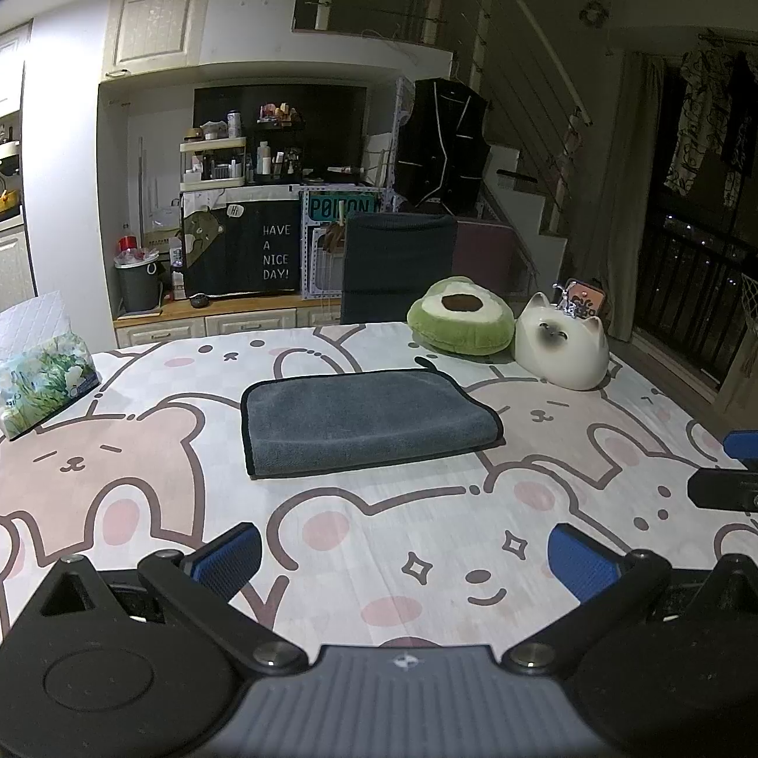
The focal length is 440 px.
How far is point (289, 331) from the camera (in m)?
0.722
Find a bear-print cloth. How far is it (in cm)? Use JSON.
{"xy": [427, 551], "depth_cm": 39.2}
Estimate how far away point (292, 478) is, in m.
0.446
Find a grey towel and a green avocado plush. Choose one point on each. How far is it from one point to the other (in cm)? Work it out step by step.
Grey towel: at (304, 424), depth ≈ 50.3 cm
Green avocado plush: at (459, 316), depth ≈ 66.4 cm
Difference across the image ≈ 26.4 cm
Depth difference = 66.4 - 50.3 = 16.1 cm
Total distance = √(difference across the image² + depth difference²) = √(26.4² + 16.1²) = 30.9 cm
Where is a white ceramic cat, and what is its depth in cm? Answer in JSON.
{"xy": [562, 348], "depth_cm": 64.1}
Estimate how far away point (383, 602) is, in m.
0.341
